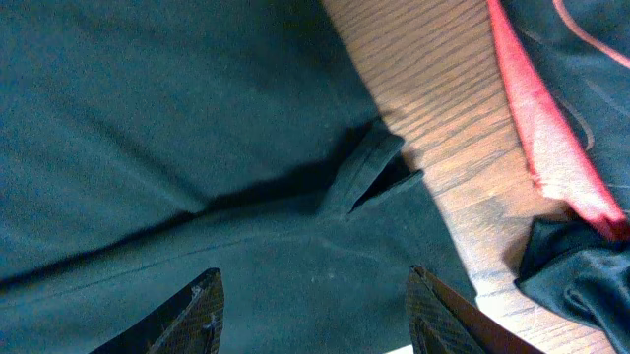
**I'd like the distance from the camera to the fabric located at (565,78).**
5.9 inches

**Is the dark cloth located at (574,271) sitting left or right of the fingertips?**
right

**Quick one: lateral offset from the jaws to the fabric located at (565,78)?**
right 4.7 inches

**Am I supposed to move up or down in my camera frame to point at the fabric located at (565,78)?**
up

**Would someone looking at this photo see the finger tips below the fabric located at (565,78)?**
yes

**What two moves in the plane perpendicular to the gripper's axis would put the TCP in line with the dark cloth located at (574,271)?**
right 5.7 inches, down 2.0 inches

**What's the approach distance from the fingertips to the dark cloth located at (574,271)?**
2.6 inches

